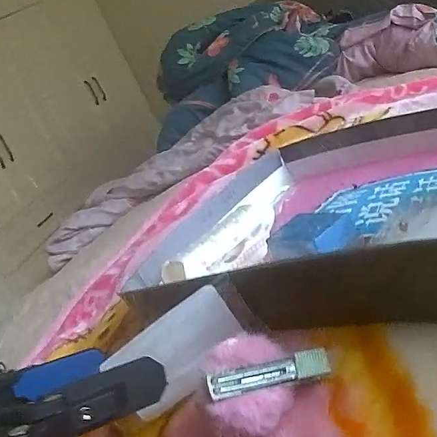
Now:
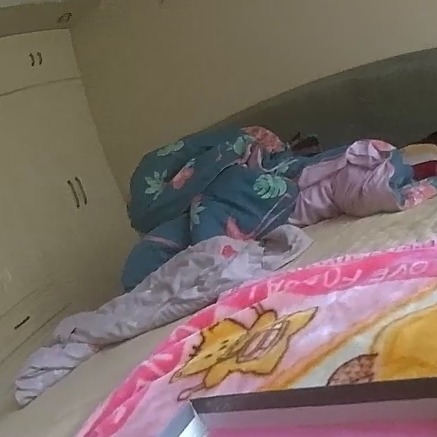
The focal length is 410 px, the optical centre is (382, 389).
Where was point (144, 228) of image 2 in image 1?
[178, 97]
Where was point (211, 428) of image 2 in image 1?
[298, 176]
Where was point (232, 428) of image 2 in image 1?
[319, 172]
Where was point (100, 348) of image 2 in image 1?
[140, 200]
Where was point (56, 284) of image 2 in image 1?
[79, 178]
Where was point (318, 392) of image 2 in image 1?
[426, 115]
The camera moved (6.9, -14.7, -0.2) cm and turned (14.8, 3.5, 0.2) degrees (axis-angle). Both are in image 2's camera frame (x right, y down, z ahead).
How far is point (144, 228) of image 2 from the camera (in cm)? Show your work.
Match in image 1: (178, 97)
Lens distortion: too large to triangulate
Estimated depth ≈ 118.3 cm
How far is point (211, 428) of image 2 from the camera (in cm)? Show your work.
Match in image 1: (298, 176)
Lens distortion: too large to triangulate
Estimated depth ≈ 38.2 cm
